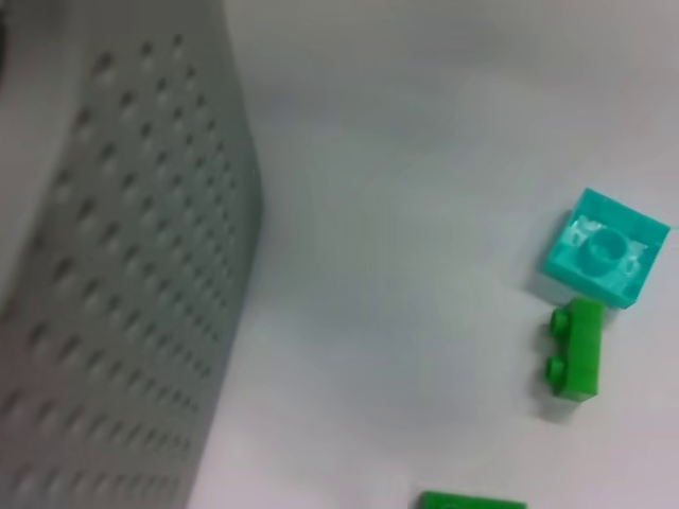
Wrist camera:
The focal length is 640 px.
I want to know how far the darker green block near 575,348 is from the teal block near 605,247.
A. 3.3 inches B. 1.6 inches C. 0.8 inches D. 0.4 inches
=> B
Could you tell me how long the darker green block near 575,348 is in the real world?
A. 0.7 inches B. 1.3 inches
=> B
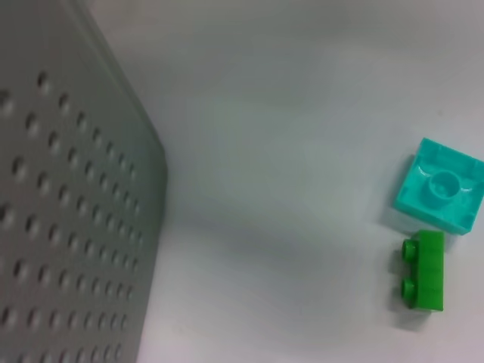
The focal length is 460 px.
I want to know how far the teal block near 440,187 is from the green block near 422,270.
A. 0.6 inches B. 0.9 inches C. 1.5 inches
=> C
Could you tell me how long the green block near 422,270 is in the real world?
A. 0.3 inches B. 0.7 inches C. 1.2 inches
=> C
